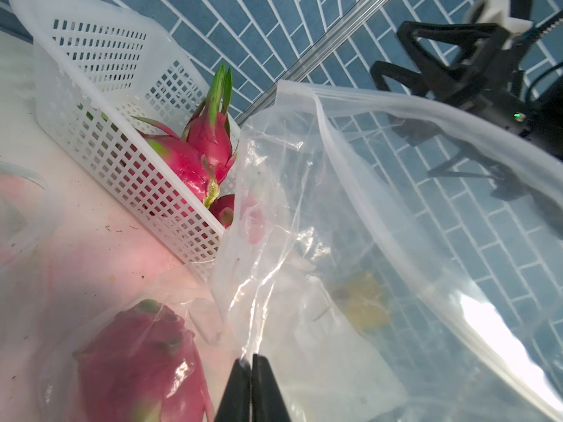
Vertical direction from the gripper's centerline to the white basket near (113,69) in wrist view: up
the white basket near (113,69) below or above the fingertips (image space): above
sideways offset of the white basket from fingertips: 19 centimeters to the left
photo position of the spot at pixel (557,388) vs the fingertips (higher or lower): lower
